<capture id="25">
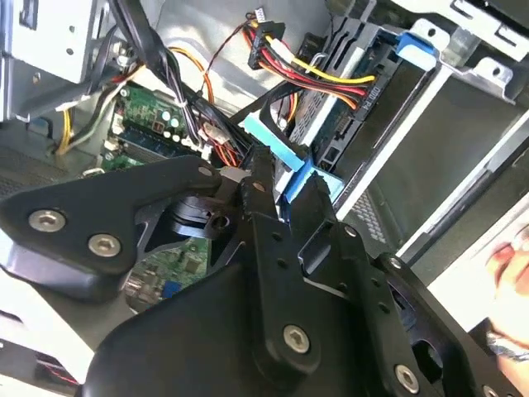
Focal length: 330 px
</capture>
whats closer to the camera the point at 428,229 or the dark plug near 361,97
The dark plug near 361,97 sits closer.
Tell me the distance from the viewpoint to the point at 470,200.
16 cm from the camera.
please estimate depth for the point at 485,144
About 18 cm.
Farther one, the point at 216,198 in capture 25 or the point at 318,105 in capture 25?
The point at 318,105 in capture 25 is farther.
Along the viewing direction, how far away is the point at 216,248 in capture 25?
The point at 216,248 in capture 25 sits about 11 cm away.
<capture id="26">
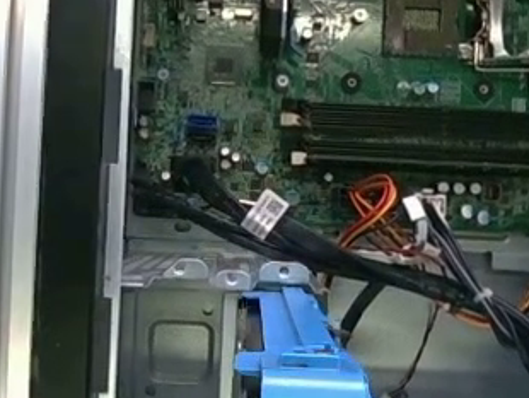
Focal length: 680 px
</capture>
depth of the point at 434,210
Its depth is about 35 cm.
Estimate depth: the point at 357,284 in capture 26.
I'd estimate 39 cm.
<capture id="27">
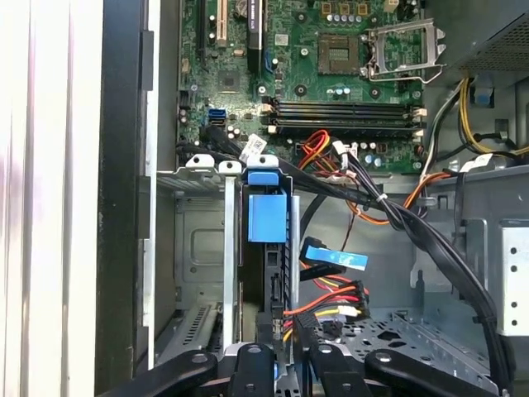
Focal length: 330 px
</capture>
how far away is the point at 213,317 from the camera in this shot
Depth: 28 cm.
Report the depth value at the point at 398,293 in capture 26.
It's about 40 cm away.
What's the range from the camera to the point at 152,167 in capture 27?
Estimated at 17 cm.
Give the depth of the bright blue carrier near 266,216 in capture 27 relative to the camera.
18 cm or so.
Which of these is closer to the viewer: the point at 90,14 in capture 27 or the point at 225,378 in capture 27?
The point at 225,378 in capture 27, I think.
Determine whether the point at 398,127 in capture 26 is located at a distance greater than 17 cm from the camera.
yep
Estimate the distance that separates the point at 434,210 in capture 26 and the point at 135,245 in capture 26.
Roughly 17 cm.
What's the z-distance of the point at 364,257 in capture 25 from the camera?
Roughly 11 cm.
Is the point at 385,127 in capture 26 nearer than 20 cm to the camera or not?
nope
